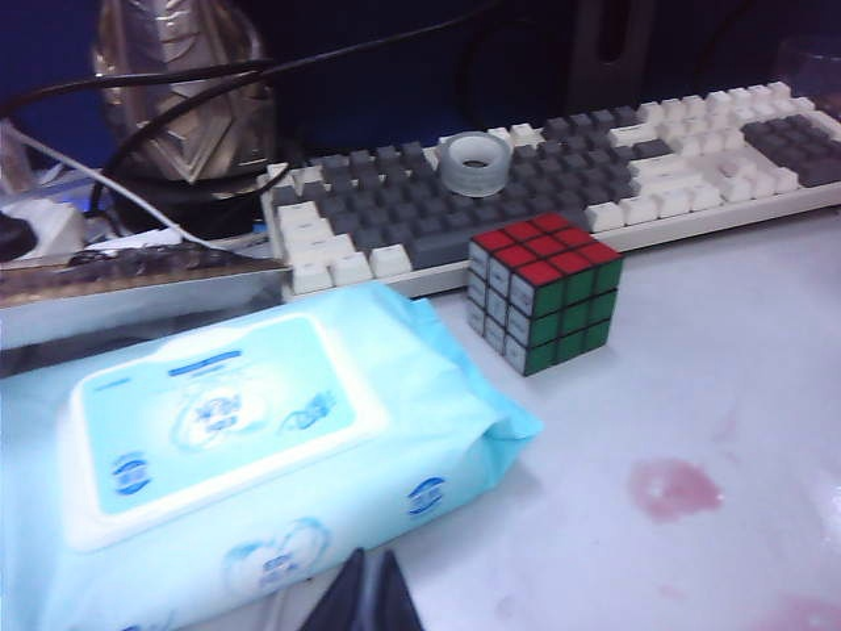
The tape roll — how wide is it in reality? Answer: 4.6 centimetres
